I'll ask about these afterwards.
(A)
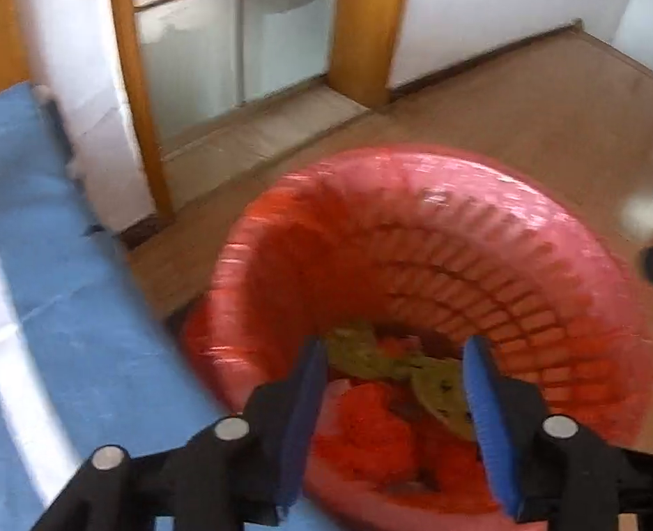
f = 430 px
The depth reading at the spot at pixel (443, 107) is one hundred seventy-four centimetres.
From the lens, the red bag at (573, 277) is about twenty-nine centimetres away.
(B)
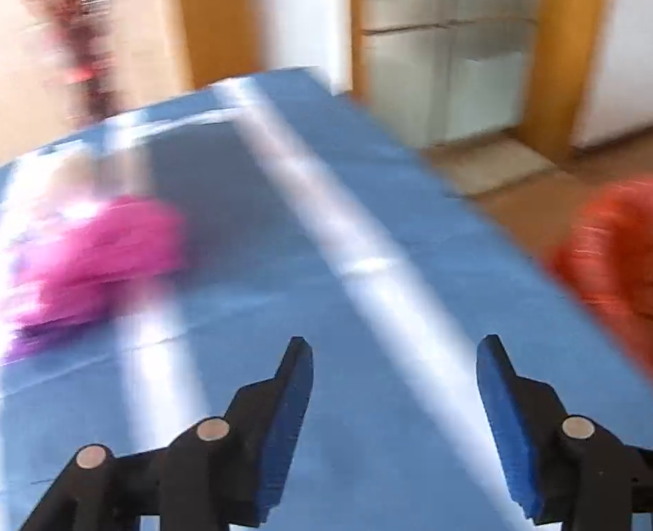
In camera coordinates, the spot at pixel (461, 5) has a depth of one hundred twenty-one centimetres.
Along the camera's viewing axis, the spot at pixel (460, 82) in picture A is one hundred ninety centimetres out.
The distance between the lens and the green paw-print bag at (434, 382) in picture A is forty-one centimetres.
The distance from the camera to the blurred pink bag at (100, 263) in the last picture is twenty-one centimetres.
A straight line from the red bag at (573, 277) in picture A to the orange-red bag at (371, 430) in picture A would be twenty-three centimetres long.
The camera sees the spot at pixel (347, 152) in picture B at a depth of thirty-three centimetres.
